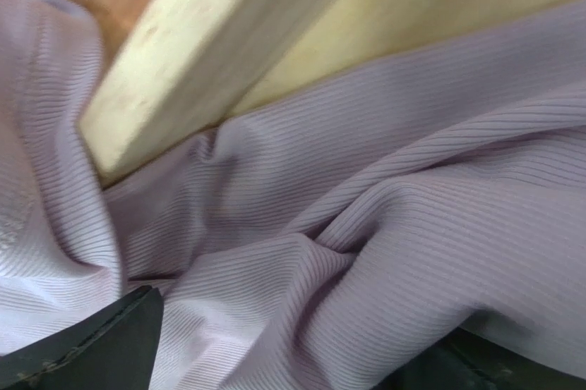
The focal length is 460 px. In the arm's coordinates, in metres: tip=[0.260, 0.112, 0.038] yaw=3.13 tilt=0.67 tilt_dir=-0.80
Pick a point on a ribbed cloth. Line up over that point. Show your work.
Ribbed cloth: at (481, 189)
Spot straight below the gripper: (267, 302)
Error right in the image ~ 0.057 m
Error up in the image ~ 0.049 m
Image right, in the arm's axes = (cos(yaw), sin(yaw)) = (cos(3.13), sin(3.13)) = (-1.000, 0.012)
Image up, in the arm's axes = (-sin(yaw), cos(yaw)) = (-0.012, -1.000)
Move = error right * image right + error up * image up = 0.057 * (-1.000, 0.012) + 0.049 * (-0.012, -1.000) = (-0.058, -0.048) m
Target = tip + move = (0.260, 0.112) + (-0.058, -0.048) = (0.202, 0.064) m
Length of the move = sqrt((-0.058)**2 + (-0.048)**2) = 0.075 m
Already lined up (within 0.02 m)? 0.075 >= 0.02, so no
